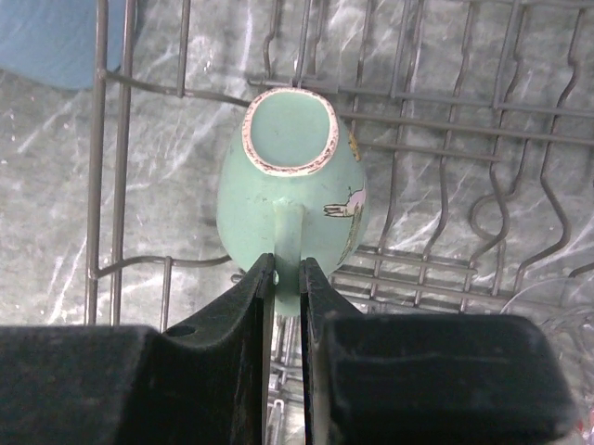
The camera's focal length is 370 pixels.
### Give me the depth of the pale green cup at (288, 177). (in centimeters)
Roughly 14.1 centimeters.

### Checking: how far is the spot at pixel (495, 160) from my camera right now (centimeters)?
Close to 22.0 centimeters.

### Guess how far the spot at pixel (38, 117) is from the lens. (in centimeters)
Roughly 26.6 centimeters from the viewpoint.

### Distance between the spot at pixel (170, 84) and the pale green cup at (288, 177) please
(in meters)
Just about 0.156 meters.

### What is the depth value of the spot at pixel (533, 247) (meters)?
It's about 0.225 meters away.

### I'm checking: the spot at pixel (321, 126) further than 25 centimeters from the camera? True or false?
False.

